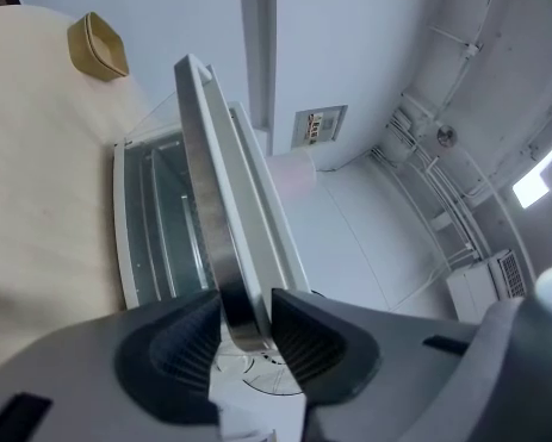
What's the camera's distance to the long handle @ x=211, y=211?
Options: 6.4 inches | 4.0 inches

4.0 inches

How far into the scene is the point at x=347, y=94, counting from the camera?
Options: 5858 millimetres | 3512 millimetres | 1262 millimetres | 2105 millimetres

1262 millimetres

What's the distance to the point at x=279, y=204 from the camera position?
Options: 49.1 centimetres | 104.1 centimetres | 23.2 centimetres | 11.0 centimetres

23.2 centimetres

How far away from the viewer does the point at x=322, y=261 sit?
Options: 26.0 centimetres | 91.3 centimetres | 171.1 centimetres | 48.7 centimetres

171.1 centimetres

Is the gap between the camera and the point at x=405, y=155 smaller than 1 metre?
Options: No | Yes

No

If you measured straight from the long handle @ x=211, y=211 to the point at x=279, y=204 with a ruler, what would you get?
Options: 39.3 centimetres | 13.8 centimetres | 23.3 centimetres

13.8 centimetres

